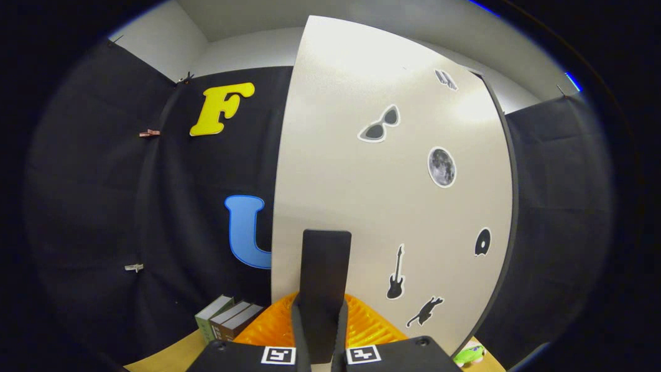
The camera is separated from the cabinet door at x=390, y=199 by 0.19 metres.
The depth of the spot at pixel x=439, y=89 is 0.21 metres.
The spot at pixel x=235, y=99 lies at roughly 0.73 metres from the camera.
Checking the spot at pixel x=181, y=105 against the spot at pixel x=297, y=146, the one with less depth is the spot at pixel x=297, y=146.
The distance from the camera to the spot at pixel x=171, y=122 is 0.70 metres.
